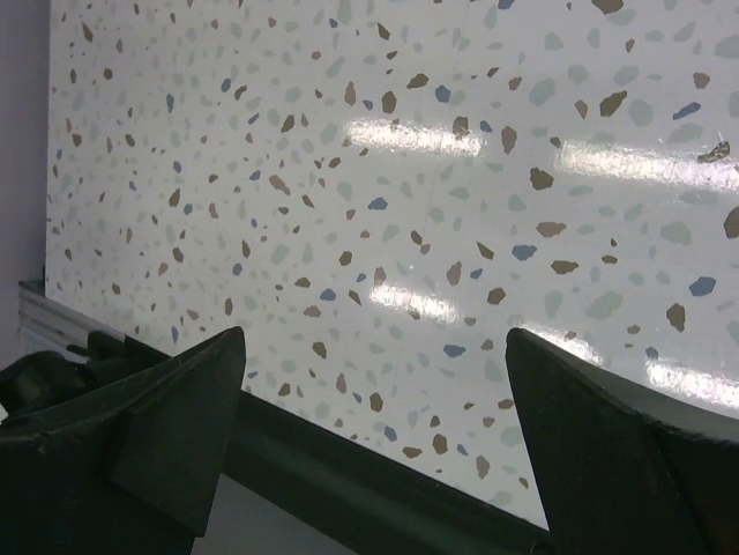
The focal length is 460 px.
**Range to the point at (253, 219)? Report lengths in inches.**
19.0

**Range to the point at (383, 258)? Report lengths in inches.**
16.4

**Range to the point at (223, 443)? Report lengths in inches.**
5.0

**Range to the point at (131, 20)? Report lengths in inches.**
21.2

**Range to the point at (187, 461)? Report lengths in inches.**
4.1

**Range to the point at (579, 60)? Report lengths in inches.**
12.8

